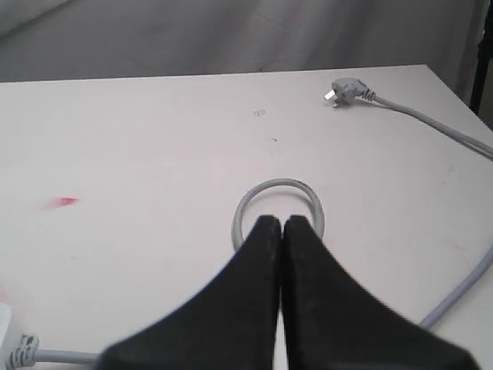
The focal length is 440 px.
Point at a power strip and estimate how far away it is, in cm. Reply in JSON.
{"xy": [8, 331], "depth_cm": 27.1}
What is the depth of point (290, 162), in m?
0.481
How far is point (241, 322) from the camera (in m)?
0.065
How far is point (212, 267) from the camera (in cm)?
35.6
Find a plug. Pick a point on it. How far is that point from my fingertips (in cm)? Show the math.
Where the fingertips would meet: pixel (281, 271), depth ≈ 12.0 cm
Plug: pixel (349, 90), depth ≈ 57.5 cm
Ahead = object depth − fingertip depth = 57.5 − 12.0 = 45.5 cm
Right of the fingertips ≈ 9.5 cm
Down from the fingertips ≈ -11.1 cm
Distance = √(ahead² + right² + down²) = √(45.5² + 9.5² + (-11.1)²) = 47.8 cm
